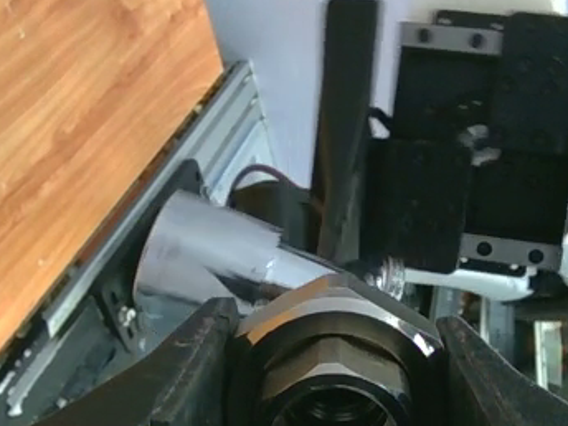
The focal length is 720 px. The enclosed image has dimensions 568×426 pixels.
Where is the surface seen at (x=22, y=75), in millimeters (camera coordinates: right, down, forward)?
(-166, -88, 472)

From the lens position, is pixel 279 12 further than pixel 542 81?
Yes

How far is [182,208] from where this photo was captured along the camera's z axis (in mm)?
597

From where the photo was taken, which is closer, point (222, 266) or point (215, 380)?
point (215, 380)

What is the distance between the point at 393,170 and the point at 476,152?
0.03 metres

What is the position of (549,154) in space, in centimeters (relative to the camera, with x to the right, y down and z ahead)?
(10.0, -2.2, 26.2)

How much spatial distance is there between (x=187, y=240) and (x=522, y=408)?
0.50 meters

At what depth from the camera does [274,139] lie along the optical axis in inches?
35.31

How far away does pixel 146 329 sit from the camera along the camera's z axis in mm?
587

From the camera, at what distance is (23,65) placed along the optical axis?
0.47 metres

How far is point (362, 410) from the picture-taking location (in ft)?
0.40

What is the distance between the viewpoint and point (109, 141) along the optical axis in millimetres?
563

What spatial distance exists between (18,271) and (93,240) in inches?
3.32

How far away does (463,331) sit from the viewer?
0.404 feet

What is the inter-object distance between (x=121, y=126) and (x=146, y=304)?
0.14 m

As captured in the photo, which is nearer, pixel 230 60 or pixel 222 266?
pixel 222 266

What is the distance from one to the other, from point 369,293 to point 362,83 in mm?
135

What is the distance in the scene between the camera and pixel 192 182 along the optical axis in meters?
0.68

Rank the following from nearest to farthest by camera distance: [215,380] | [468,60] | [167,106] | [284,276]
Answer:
[215,380] → [468,60] → [284,276] → [167,106]

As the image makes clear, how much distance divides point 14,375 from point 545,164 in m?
0.34

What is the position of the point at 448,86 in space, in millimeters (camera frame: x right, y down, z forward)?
(63, -48, 270)

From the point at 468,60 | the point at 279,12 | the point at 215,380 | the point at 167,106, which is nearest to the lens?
the point at 215,380

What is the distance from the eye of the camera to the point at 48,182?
1.609ft
